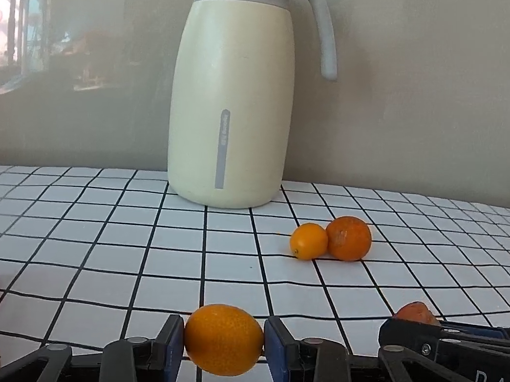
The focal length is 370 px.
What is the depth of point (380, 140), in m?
0.490
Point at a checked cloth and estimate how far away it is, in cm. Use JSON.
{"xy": [127, 241], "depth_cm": 30.9}
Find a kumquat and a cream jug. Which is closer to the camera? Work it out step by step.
Kumquat: at (223, 339), depth ≈ 13.9 cm
Cream jug: at (230, 94), depth ≈ 33.0 cm
Comparison: 13.9 < 33.0
Closer to the camera: kumquat
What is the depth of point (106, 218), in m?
0.345
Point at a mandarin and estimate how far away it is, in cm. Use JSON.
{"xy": [348, 237], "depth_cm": 29.9}
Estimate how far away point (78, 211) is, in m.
0.352
